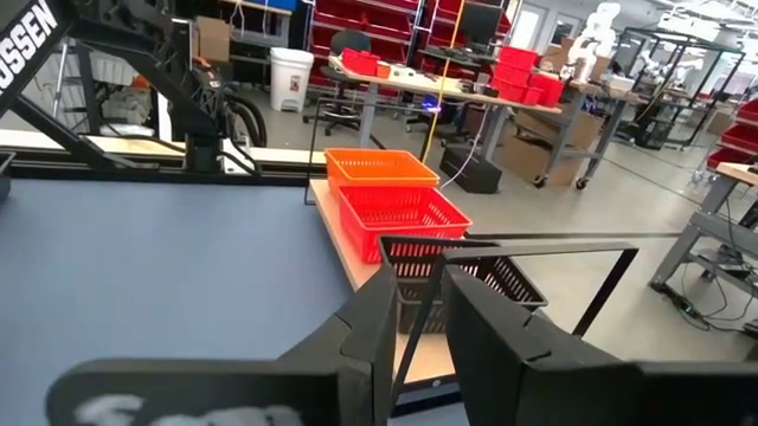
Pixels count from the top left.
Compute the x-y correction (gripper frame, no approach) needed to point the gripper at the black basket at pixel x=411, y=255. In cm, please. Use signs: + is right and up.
(2.4, -14.1)
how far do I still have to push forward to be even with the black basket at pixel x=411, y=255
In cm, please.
29.8
